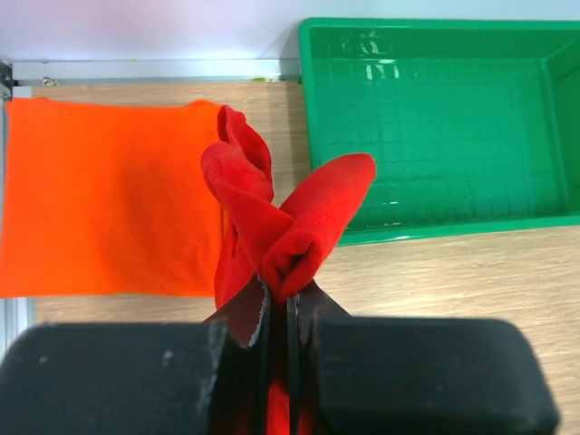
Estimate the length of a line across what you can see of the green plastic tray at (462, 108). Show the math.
Physical size ≈ 23.8 cm
Edge pixels: (439, 21), (439, 235)
Apparent size = 235 − 21 = 214 px
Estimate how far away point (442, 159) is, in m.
0.45
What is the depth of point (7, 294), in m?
0.34
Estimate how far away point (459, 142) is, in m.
0.45
